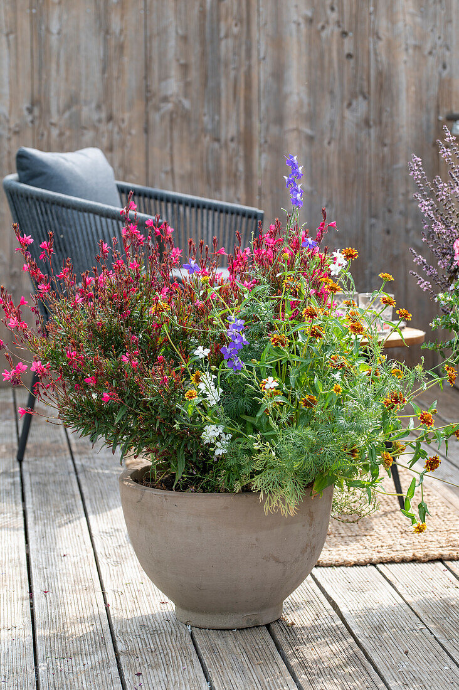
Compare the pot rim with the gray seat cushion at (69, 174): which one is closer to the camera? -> The pot rim is nearer.
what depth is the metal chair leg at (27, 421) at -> It's about 3.03 m away.
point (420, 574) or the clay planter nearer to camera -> the clay planter
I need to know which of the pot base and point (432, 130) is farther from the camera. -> Point (432, 130) sits farther back.
